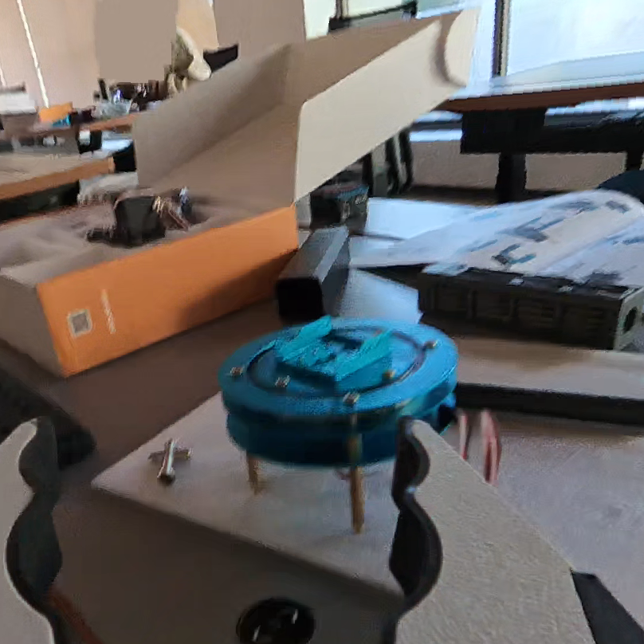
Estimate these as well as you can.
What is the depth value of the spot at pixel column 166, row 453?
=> 392 mm
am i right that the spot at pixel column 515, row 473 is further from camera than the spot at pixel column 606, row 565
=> yes
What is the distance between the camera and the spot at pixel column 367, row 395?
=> 305 mm
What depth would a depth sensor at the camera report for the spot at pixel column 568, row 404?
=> 406 mm
